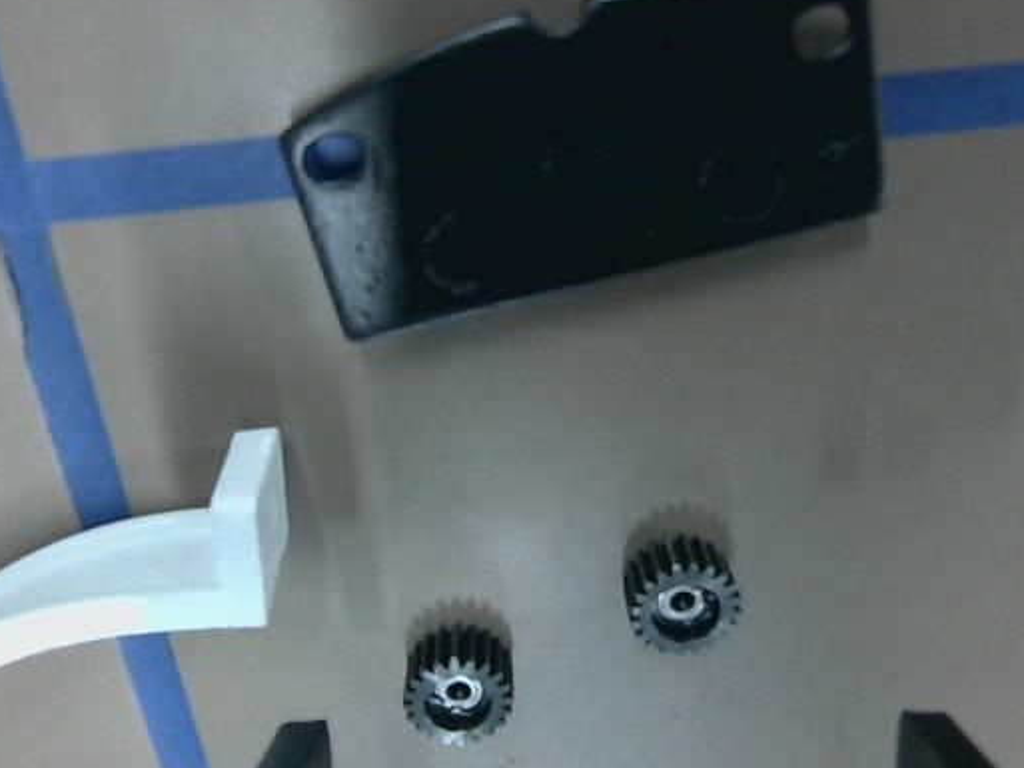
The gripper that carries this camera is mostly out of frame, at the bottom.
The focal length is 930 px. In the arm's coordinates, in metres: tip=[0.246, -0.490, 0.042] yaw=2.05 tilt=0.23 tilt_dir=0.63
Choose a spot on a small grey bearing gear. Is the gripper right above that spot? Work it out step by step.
Small grey bearing gear: at (458, 699)
Going straight down, the gripper lands at: (590, 627)
Error right in the picture ≈ -0.027 m
Error up in the picture ≈ -0.012 m
Picture right, in the arm's axes = (cos(yaw), sin(yaw)) = (cos(2.05), sin(2.05)) = (-0.461, 0.887)
Picture up, in the arm's axes = (-sin(yaw), cos(yaw)) = (-0.887, -0.461)
Move = error right × picture right + error up × picture up = -0.027 × (-0.461, 0.887) + (-0.012) × (-0.887, -0.461) = (0.023, -0.018) m
Target = tip + move = (0.246, -0.490) + (0.023, -0.018) = (0.269, -0.508) m
Length of the move = √(0.023² + (-0.018)²) = 0.029 m
Lined up (within 0.02 m)? 0.029 ≥ 0.02, so no
